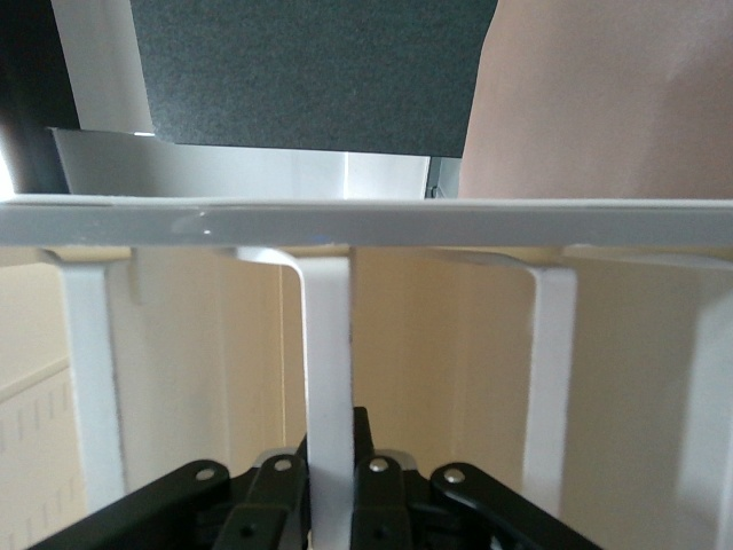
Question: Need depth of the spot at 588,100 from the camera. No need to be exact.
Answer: 0.28 meters

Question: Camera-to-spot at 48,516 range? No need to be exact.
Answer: 0.20 meters

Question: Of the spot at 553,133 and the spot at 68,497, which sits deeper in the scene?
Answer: The spot at 553,133

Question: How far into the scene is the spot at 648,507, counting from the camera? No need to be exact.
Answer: 0.18 meters

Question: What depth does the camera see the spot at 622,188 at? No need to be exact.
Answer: 0.25 meters

